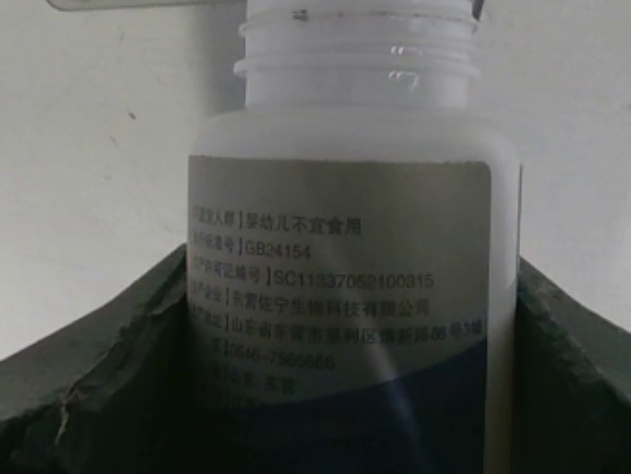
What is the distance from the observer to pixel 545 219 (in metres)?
0.197

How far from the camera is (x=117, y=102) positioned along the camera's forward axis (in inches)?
7.73

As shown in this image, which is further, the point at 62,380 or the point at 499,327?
the point at 499,327

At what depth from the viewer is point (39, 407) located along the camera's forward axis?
0.069 meters

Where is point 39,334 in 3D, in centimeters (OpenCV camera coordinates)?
(-10.3, 3.6, 29.0)

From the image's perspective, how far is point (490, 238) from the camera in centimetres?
10.0

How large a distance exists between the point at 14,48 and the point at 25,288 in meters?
0.106

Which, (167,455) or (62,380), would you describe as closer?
(62,380)

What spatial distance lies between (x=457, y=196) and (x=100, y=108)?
131 millimetres

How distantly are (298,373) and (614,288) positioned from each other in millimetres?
144

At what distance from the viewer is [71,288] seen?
0.864ft

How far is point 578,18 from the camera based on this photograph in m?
0.153

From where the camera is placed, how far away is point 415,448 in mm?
98

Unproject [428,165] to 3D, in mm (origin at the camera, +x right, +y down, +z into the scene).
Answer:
(14, -9, 94)

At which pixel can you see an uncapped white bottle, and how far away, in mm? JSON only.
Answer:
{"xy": [342, 112], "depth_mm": 97}

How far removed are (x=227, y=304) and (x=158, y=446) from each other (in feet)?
0.068

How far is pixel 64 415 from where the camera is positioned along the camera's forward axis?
7.2 centimetres
